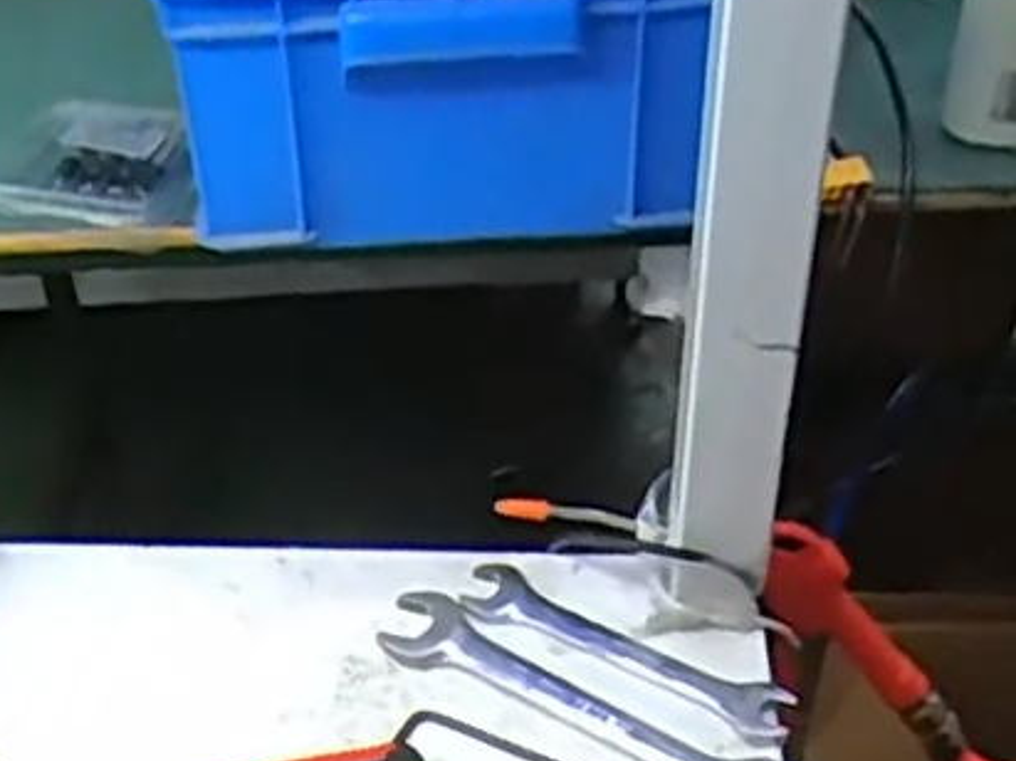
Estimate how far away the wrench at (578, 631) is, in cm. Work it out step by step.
Edges: (477, 580), (784, 717)
True size across the line of sight ≈ 15.0 cm
Size in pixels = √((784 − 477)² + (717 − 580)²) = 336 px
Focal length ≈ 1410 px
Depth = focal length × true size ÷ size in pixels = 1410 × 15.0 ÷ 336 = 62.9 cm
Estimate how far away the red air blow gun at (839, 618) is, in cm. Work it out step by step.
Edges: (776, 522), (909, 714)
True size across the line of sight ≈ 11.9 cm
Size in pixels = √((909 − 776)² + (714 − 522)²) = 234 px
Depth = focal length × true size ÷ size in pixels = 1410 × 11.9 ÷ 234 = 71.7 cm
